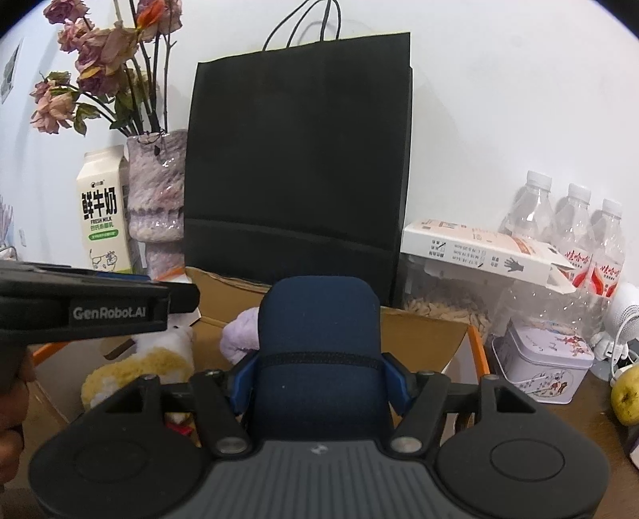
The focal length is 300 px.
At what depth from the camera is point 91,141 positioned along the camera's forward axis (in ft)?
1.597

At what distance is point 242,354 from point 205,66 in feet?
1.069

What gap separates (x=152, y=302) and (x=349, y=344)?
0.082 m

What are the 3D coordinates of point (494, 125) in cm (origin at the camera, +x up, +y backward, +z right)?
(19.6, -27.2, 20.9)

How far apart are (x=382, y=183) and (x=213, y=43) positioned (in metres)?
0.388

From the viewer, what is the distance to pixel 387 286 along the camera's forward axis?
271mm

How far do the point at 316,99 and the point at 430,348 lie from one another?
26.0cm

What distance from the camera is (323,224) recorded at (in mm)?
274

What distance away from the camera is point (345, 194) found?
0.838 feet

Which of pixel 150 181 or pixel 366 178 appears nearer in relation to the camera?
pixel 366 178

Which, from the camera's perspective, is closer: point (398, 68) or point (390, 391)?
point (390, 391)

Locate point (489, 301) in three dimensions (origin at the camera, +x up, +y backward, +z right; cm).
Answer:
(-1.3, -25.4, 16.3)

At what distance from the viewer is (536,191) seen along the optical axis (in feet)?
0.856

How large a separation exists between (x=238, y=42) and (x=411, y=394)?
49.1cm

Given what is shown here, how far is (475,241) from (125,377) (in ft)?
0.958

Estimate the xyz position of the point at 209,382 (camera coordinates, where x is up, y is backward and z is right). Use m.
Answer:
(-0.030, -0.087, -0.035)

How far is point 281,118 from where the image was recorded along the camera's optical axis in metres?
0.252

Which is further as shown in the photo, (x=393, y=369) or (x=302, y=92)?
(x=302, y=92)

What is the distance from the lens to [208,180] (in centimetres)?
30.4

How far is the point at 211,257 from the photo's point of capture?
13.18 inches

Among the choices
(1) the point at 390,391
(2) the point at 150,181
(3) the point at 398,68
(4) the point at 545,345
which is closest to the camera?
(1) the point at 390,391

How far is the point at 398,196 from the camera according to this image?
0.772 ft

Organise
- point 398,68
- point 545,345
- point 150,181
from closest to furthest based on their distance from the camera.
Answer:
point 398,68
point 545,345
point 150,181
